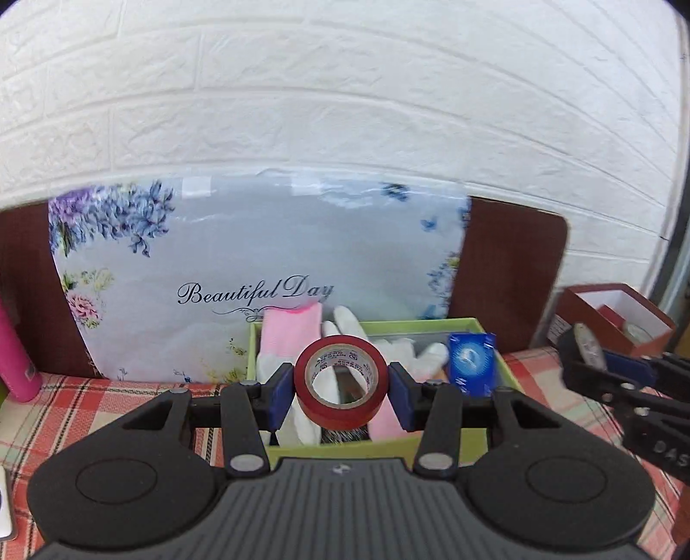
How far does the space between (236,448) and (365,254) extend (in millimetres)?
295

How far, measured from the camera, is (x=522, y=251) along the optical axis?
39.3 cm

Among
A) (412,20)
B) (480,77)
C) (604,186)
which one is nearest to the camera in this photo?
(412,20)

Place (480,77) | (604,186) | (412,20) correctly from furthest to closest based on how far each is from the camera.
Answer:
(604,186) → (480,77) → (412,20)

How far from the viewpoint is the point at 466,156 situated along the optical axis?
0.335 meters

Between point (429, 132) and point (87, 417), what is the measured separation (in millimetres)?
536

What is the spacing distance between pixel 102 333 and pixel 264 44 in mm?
377

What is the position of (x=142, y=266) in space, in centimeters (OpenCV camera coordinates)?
(-21.1, -2.7, 29.4)

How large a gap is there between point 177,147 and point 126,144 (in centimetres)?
6.1

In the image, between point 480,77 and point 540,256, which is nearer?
point 480,77

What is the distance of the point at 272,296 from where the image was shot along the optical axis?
34.7 centimetres

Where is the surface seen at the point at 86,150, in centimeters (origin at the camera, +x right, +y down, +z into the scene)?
(-27.3, -15.2, 23.8)

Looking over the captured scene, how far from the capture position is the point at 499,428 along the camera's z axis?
0.242 feet

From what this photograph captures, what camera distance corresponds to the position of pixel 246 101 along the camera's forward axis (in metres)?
0.262

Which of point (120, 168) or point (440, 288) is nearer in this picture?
point (120, 168)

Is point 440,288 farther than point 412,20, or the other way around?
point 440,288

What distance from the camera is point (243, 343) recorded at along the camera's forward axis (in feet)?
1.220

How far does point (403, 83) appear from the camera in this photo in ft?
0.923

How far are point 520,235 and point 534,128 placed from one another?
151mm

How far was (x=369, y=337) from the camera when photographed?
380mm

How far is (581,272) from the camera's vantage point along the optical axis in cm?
48.2

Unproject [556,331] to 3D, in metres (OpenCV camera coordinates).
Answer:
(0.394, 0.072, 0.486)
